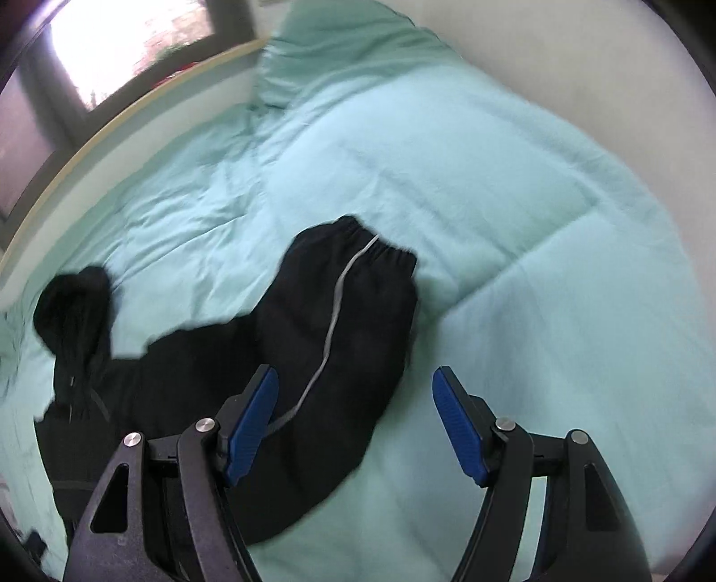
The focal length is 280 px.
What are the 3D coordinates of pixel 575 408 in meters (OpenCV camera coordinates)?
(0.174, 0.089, 0.155)

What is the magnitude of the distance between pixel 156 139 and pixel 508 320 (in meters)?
0.786

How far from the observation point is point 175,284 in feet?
1.316

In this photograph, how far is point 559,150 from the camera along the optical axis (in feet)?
0.697

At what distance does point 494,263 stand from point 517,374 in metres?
0.093

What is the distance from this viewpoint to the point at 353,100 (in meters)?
0.348

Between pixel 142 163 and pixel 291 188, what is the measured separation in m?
0.506

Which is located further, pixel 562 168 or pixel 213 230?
pixel 213 230

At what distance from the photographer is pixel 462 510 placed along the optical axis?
174 mm

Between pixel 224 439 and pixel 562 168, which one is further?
pixel 562 168

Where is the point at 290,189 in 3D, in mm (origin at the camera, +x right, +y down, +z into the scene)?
(-98, -157, 372)

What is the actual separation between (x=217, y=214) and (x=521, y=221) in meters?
0.479

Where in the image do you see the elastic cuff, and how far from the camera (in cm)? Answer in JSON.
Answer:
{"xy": [380, 246], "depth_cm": 22.6}

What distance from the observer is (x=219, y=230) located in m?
0.430

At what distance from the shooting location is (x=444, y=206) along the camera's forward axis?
9.34 inches

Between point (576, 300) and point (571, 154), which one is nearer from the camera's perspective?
point (576, 300)

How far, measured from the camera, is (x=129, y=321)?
38.7 cm

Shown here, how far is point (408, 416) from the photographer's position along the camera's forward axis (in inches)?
8.58
